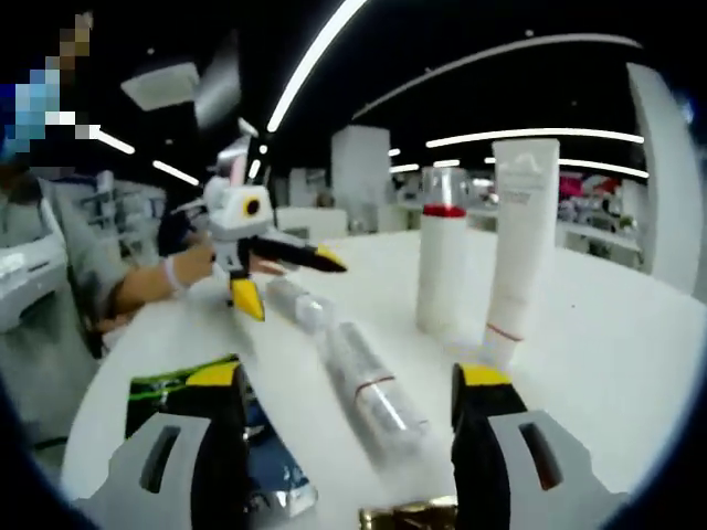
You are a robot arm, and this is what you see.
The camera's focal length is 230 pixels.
Prompt: which is deeper the spot at pixel (440,296) or the spot at pixel (334,406)
Response: The spot at pixel (440,296)

Prompt: Measured from the camera, is the spot at pixel (186,99) farther than the spot at pixel (527,151)? True or false?
Response: True

Prompt: Along the viewing direction, how far away is the spot at pixel (426,362) (centimetres)?
Response: 18.4 cm

Prompt: Along the viewing direction, how far away is the spot at pixel (524,248) (centimetres)?
Response: 13.5 cm

